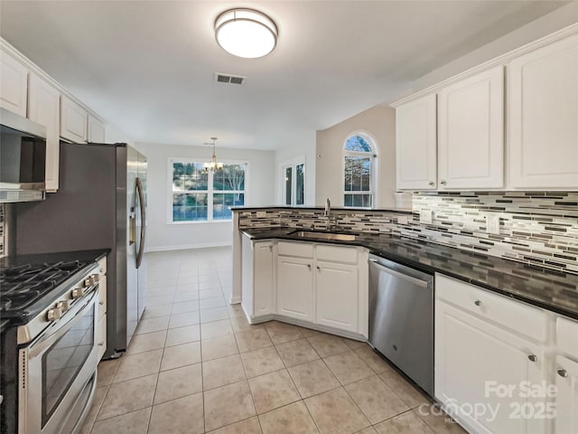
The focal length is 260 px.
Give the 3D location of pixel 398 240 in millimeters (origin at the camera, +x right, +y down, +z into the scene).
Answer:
(1032, 225, 2416)

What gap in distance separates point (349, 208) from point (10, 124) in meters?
2.74

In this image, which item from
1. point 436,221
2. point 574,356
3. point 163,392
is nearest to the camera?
point 574,356

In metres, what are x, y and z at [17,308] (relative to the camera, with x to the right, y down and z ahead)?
(-1.12, 0.38, 1.06)

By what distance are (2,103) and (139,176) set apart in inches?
44.5

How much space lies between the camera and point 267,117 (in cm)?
389

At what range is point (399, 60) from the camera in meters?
2.20

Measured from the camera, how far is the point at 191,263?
199 inches

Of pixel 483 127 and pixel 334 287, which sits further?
pixel 334 287

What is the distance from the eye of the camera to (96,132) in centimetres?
286

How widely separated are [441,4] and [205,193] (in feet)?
19.5

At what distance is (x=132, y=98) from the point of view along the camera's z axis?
122 inches

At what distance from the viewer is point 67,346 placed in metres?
1.35

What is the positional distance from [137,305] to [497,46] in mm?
3799

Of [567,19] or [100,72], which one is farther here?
[100,72]

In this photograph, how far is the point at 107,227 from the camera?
6.75 feet

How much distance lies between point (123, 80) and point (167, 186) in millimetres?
3810

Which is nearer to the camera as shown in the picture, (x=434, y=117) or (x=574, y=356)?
(x=574, y=356)

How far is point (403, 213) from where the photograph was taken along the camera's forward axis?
2.61m

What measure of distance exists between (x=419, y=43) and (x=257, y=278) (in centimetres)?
245

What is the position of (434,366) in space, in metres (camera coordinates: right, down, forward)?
(0.93, 0.96, 1.64)

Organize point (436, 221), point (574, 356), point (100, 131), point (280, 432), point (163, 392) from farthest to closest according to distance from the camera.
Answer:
point (100, 131), point (436, 221), point (163, 392), point (280, 432), point (574, 356)

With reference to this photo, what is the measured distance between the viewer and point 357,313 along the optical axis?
2.32 metres
